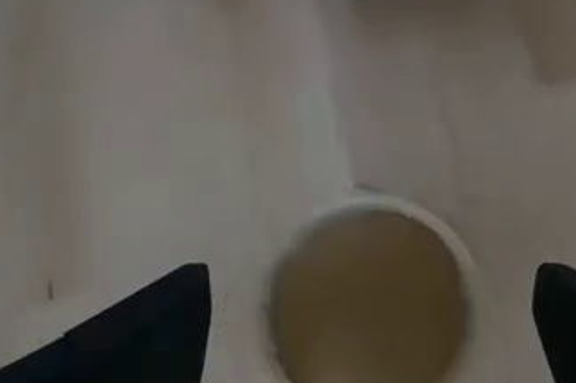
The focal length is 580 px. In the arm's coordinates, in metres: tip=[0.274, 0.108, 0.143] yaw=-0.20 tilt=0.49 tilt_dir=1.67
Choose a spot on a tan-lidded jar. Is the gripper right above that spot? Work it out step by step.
Tan-lidded jar: at (371, 305)
Going straight down, the gripper lands at: (381, 279)
Offset right in the picture ~ -0.002 m
Offset up in the picture ~ -0.006 m
Picture right, in the arm's axes = (cos(yaw), sin(yaw)) = (cos(-0.20), sin(-0.20)) = (0.980, -0.199)
Picture up, in the arm's axes = (-sin(yaw), cos(yaw)) = (0.199, 0.980)
Move = offset right * picture right + offset up * picture up = -0.002 * (0.980, -0.199) + (-0.006) * (0.199, 0.980) = (-0.003, -0.005) m
Goal = tip + move = (0.274, 0.108) + (-0.003, -0.005) = (0.271, 0.103) m
Distance to move = sqrt((-0.003)**2 + (-0.005)**2) = 0.006 m
Lined up (within 0.02 m)? 0.006 < 0.02, so yes
